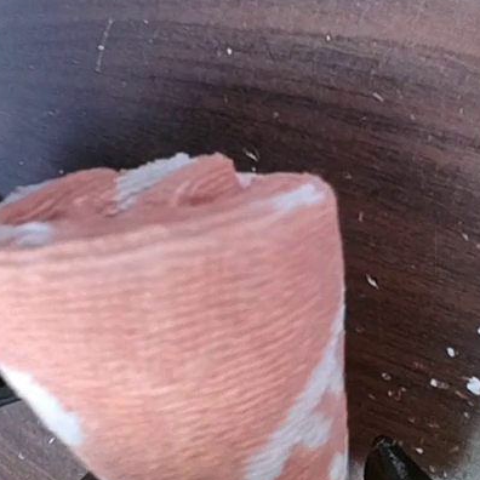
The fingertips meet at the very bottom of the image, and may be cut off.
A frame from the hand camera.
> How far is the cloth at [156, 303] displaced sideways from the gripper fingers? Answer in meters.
Left: 0.013 meters.
